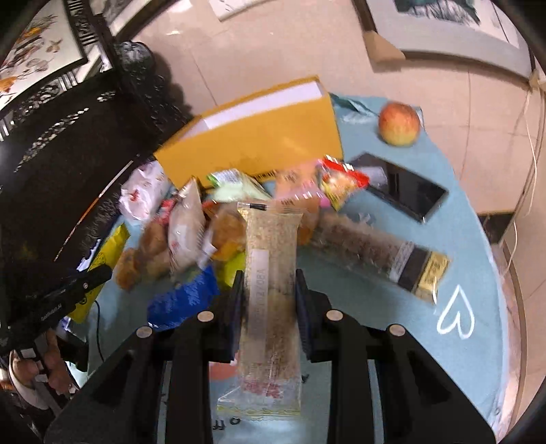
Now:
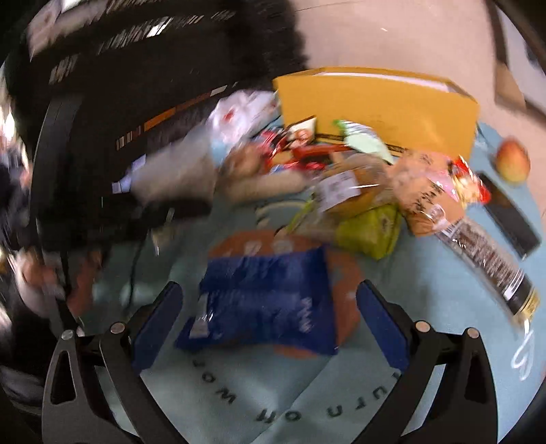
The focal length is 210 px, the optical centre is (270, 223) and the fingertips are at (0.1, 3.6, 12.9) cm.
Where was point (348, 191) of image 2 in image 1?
[210, 249]
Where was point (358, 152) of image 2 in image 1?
[224, 203]
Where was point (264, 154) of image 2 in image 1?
[166, 226]
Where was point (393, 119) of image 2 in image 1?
[256, 150]
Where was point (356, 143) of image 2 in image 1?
[220, 195]
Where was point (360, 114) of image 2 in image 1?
[226, 159]
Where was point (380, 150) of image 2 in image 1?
[242, 191]
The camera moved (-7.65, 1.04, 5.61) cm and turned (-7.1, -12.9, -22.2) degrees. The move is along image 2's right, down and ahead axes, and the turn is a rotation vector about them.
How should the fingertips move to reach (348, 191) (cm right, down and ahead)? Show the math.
Match in image 1: (210, 249)
Lens distortion: too large to triangulate
Estimated depth ≈ 15.7 cm
Right of the camera ≈ 6.2 cm
Down from the camera ≈ -2.5 cm
From the fingertips = (right, down, depth) − fingertips = (6.2, -2.5, 15.7) − (0.1, 3.6, 12.9) = (6.1, -6.1, 2.8) cm
Would the fingertips close on that exact spot? no
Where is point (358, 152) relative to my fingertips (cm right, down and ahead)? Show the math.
Match in image 1: (224, 203)
Lens distortion: too large to triangulate
Estimated depth ≈ 21.3 cm
Right of the camera ≈ 9.9 cm
Down from the camera ≈ -8.1 cm
From the fingertips = (right, down, depth) − fingertips = (9.9, -8.1, 21.3) − (0.1, 3.6, 12.9) = (9.8, -11.7, 8.4) cm
Would the fingertips close on that exact spot? no
